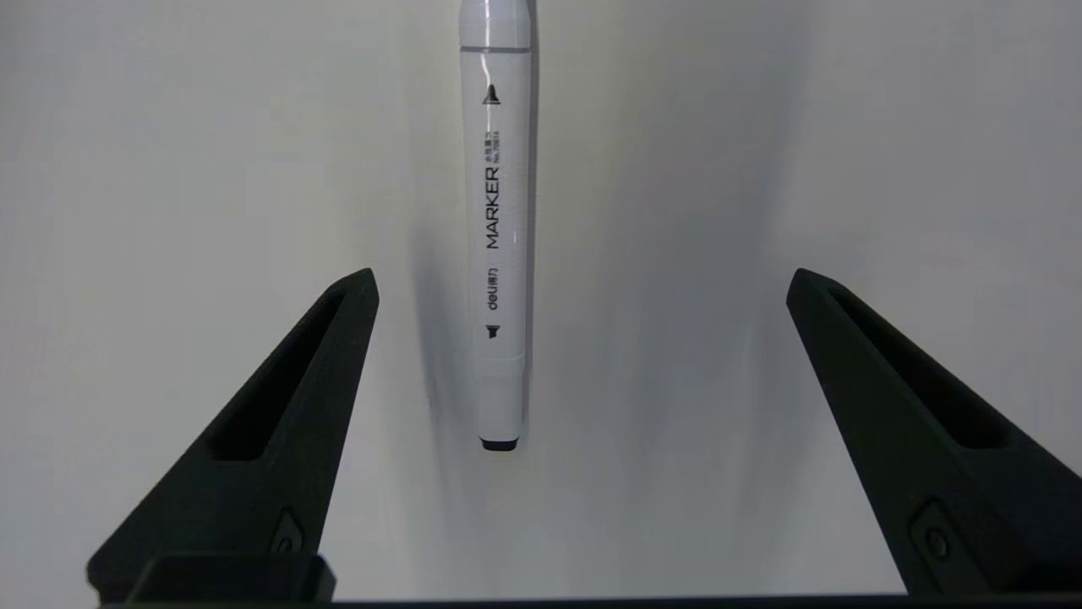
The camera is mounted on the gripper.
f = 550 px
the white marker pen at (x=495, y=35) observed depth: 12 centimetres
